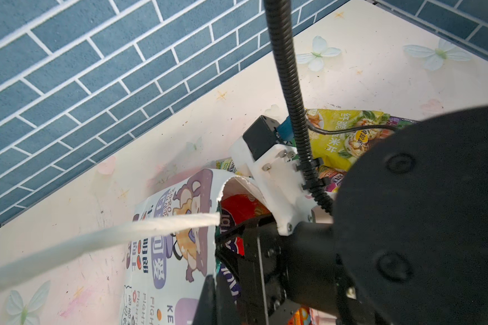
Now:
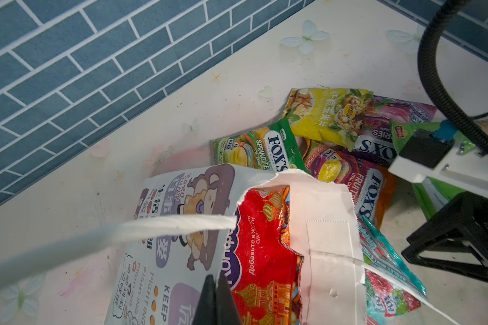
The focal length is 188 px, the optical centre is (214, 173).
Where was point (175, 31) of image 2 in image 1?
[181, 53]
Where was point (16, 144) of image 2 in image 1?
[28, 162]
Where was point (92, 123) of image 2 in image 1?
[100, 141]
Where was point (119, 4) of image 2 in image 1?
[125, 31]
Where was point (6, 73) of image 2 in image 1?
[18, 98]
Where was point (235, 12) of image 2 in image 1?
[242, 32]
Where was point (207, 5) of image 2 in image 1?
[212, 27]
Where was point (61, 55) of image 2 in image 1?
[70, 80]
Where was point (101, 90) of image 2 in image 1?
[109, 110]
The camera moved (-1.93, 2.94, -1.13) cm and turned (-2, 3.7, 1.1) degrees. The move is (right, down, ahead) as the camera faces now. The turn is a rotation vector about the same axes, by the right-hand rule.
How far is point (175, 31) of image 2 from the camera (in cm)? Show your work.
In image 1: (181, 53)
Lens distortion: small, but non-square pixels can throw off triangulation
Estimated depth ≈ 40.7 cm
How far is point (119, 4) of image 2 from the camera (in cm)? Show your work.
In image 1: (125, 31)
Lens distortion: small, but non-square pixels can throw off triangulation
Estimated depth ≈ 32.3 cm
